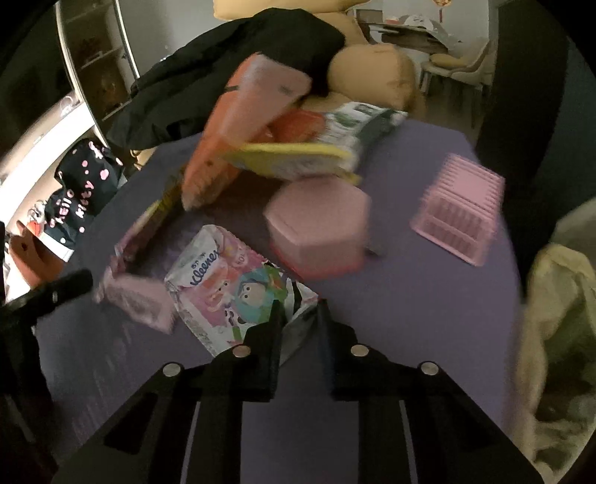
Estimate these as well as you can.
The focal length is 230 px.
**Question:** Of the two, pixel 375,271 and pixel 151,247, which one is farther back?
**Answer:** Pixel 151,247.

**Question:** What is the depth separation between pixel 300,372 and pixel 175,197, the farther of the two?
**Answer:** Approx. 9.0 centimeters.

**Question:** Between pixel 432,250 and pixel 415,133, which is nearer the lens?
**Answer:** Pixel 432,250.

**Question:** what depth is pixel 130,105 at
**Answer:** Approx. 36.9 centimeters.

